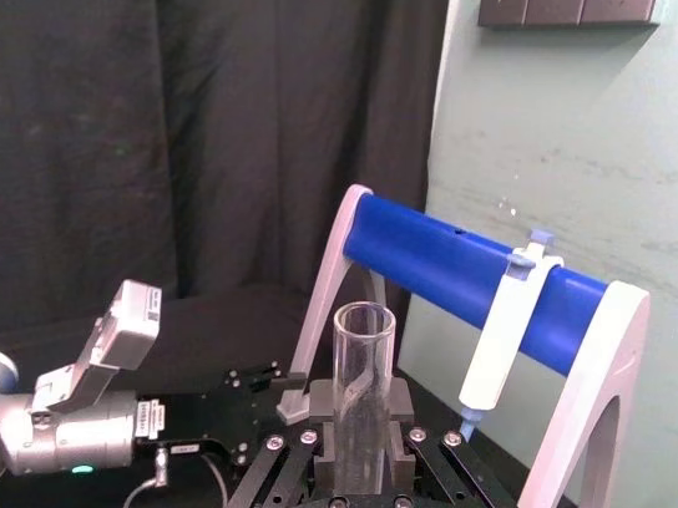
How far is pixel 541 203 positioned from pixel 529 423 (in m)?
0.416

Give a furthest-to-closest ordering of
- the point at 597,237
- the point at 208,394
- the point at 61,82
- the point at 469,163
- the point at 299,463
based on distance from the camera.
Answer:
the point at 469,163, the point at 597,237, the point at 61,82, the point at 208,394, the point at 299,463

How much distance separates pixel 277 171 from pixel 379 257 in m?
0.413

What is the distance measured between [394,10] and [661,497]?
0.869 m

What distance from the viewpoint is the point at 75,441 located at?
1.158 ft

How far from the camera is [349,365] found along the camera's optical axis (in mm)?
134

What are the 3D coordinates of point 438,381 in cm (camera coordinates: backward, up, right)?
(-109.5, -28.1, 21.7)

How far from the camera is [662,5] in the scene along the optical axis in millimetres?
608

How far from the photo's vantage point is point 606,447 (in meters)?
0.409

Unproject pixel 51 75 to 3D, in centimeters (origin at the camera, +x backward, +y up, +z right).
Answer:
(-60.4, 22.9, -36.8)

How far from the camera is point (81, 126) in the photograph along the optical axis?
64.6 cm

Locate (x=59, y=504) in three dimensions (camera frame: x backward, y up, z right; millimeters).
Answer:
(-450, -234, -260)

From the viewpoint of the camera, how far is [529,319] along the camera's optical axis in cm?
35.7

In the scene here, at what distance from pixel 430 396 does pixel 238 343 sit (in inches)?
11.33

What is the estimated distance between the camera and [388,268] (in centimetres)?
48.7

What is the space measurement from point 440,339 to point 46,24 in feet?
2.894

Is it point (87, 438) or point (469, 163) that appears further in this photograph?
point (469, 163)

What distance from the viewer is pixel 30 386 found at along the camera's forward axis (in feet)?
1.991

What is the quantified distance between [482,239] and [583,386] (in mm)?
139

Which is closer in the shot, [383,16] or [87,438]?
[87,438]

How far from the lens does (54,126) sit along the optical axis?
63.0cm

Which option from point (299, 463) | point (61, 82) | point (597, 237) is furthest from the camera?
point (597, 237)

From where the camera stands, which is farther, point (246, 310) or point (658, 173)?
point (246, 310)
